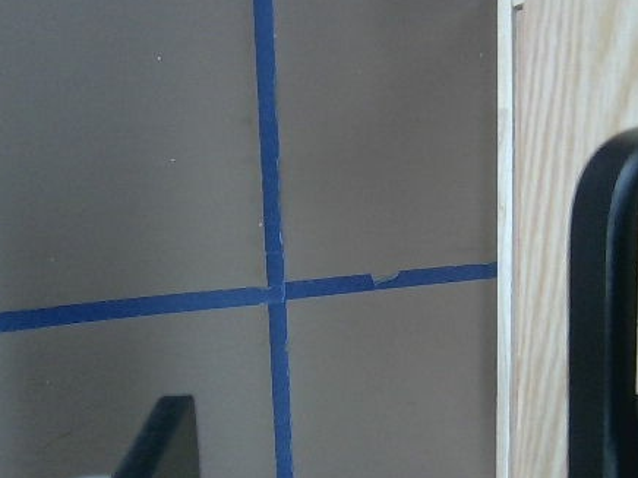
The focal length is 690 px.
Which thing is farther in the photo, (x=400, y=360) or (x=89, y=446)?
(x=400, y=360)

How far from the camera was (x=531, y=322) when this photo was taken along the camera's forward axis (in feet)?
0.768

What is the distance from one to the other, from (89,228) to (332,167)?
125mm

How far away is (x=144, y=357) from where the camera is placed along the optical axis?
0.354 meters

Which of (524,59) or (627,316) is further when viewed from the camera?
(524,59)

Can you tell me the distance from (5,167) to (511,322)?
0.276 m

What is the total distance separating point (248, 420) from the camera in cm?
37.4

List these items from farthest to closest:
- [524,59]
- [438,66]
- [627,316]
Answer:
[438,66], [524,59], [627,316]

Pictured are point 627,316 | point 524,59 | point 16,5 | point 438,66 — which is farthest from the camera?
point 438,66

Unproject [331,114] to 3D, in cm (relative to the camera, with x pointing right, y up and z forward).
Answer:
(0.7, 6.4, 35.6)

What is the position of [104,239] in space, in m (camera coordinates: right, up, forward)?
(-0.104, 0.000, 0.339)

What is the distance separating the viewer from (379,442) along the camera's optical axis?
0.396 m

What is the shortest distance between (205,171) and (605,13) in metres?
0.211

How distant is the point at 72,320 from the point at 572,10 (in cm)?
26.5

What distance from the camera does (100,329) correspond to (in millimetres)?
346

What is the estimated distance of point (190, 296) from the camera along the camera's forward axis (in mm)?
354

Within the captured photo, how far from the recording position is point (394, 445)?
0.399 metres

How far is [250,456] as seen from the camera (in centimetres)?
37.8

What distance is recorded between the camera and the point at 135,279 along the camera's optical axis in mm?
346

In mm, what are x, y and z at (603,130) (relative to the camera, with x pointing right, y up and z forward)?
(80, 31, 190)

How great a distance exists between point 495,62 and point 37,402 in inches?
11.71

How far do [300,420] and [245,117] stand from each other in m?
0.168

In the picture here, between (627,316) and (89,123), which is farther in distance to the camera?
(89,123)
